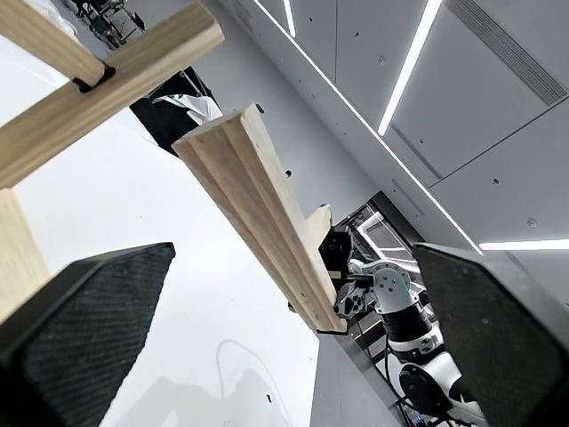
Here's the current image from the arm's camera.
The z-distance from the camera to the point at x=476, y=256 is 7 centimeters.
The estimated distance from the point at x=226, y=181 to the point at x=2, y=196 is 20 centimeters.
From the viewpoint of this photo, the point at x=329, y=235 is 30 centimeters away.
